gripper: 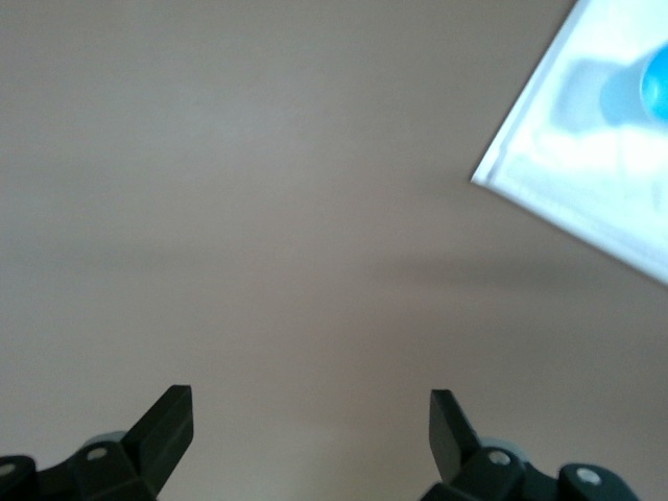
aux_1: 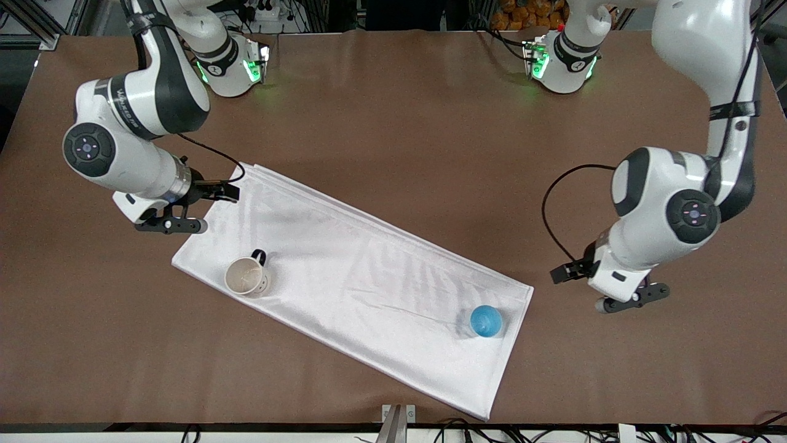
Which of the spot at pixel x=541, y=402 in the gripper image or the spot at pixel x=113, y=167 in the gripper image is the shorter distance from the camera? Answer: spot at pixel x=113, y=167 in the gripper image
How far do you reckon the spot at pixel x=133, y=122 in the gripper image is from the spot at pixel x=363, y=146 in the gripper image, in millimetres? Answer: 226
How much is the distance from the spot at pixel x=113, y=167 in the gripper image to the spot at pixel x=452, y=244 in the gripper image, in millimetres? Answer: 355
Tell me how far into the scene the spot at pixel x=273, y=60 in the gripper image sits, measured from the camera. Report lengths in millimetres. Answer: 381
